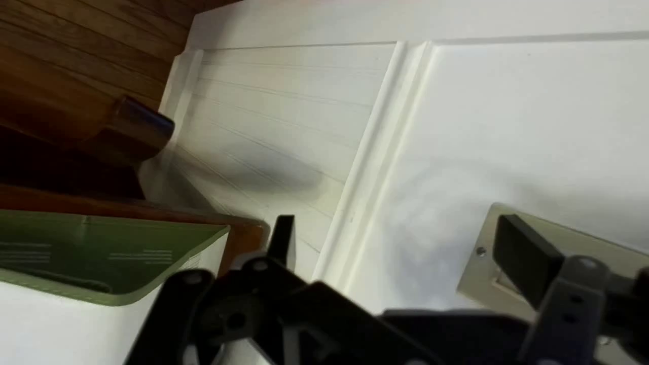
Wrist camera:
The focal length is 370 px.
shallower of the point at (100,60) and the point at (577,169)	the point at (577,169)
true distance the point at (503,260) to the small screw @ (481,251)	0.107 metres
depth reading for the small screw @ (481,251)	0.255 metres
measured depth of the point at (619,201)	0.237 metres
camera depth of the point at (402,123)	0.386 metres
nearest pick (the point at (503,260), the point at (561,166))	the point at (503,260)
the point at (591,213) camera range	0.248 metres
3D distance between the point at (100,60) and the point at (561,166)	1.117 metres
